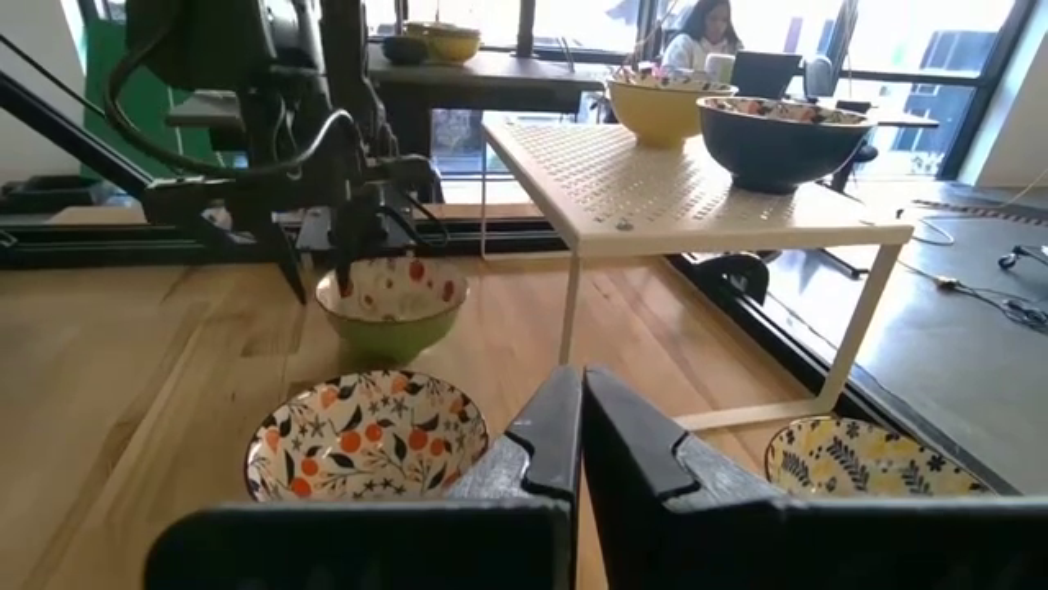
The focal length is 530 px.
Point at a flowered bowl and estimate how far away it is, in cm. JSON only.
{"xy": [377, 436], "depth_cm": 32.6}
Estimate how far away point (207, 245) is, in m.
0.547
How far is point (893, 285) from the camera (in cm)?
266.5
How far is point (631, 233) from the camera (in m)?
0.291
